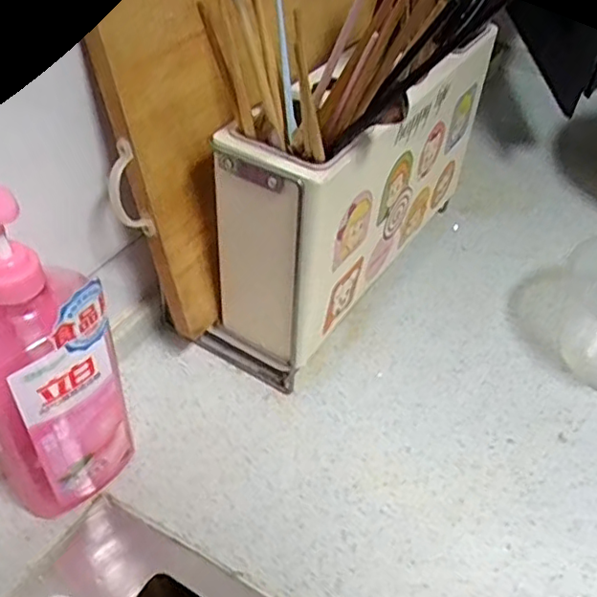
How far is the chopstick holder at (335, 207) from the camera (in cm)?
62.4
